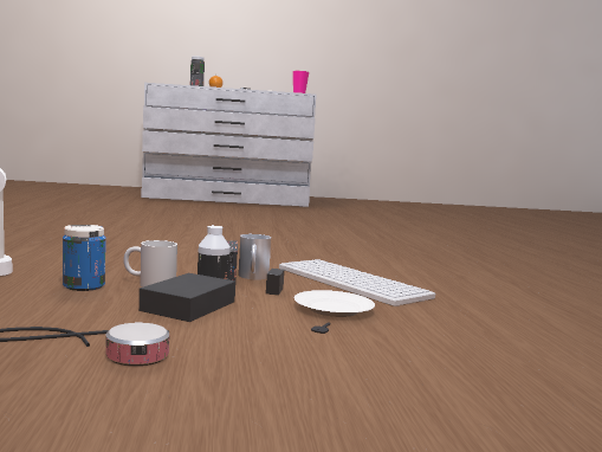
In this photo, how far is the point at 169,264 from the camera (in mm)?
1136

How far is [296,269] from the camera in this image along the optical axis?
1355 millimetres

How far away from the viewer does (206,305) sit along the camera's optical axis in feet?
3.23

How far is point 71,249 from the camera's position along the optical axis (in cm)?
106.1

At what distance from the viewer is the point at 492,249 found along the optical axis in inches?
76.95

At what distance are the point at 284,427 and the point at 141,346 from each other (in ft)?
0.77

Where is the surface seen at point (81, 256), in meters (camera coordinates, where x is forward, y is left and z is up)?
(1.063, 0.413, -0.057)

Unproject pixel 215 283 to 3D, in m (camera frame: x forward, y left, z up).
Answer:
(1.048, 0.156, -0.105)

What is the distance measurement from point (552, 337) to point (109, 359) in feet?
2.42

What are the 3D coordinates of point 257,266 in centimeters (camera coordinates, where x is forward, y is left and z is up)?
(127.2, 9.7, -9.1)

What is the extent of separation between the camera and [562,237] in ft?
7.84

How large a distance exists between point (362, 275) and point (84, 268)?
606 mm

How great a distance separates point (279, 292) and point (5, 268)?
0.56m

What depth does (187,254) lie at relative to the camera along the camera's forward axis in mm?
1491

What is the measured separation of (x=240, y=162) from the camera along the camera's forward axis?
283.0cm

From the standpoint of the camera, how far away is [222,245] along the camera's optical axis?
1135 mm
